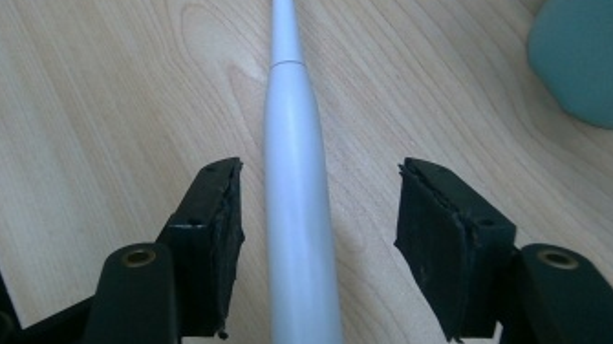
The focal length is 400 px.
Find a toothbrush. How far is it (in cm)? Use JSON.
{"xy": [308, 335], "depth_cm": 13.4}
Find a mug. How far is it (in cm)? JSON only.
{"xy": [601, 43], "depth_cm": 13.8}
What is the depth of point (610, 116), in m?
0.159
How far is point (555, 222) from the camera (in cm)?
16.1
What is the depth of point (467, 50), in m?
0.183
